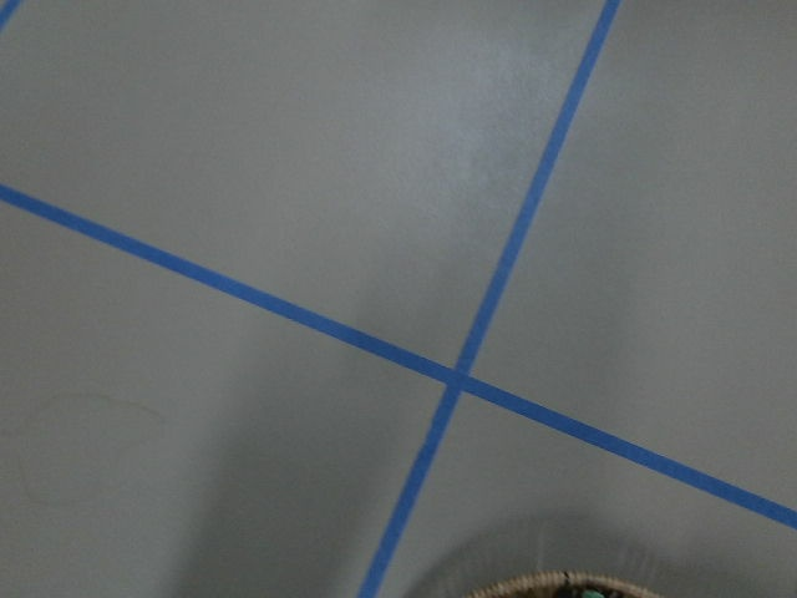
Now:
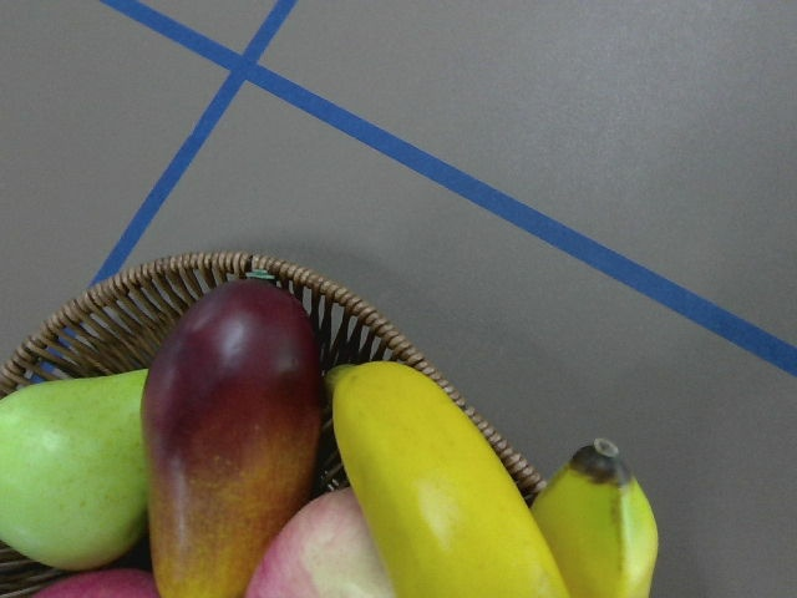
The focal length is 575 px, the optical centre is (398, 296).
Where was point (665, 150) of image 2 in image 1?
[784, 426]
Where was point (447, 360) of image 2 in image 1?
out of view
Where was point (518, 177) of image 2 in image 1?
[694, 456]
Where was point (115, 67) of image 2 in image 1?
[335, 386]
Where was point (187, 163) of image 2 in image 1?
[427, 470]
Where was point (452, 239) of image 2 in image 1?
[660, 510]
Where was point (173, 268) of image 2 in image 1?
[500, 596]
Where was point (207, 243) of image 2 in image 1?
[462, 540]
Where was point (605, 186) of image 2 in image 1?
[753, 457]
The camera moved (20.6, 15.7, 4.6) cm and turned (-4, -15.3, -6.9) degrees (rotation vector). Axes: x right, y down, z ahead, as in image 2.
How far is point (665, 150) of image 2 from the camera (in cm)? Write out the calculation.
Match in image 1: (784, 426)
Lens distortion: small
With the camera's turn undone = (784, 426) rotated by (4, 15.3, 6.9) degrees = (1028, 479)
Parallax in x = 1028 - 665 = 363 px
Pixels from centre = 1028 - 398 = 630 px
Depth = (focal length * move right - pixels from centre * move ahead) / parallax = (575 * 20.6 - 630 * 4.6) / 363 = (11845 - 2898) / 363 = 8947 / 363 = 24.6 cm
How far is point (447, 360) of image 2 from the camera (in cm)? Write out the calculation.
Match in image 1: out of view, so can't triangulate
Depth by eye ~ 25.1 cm
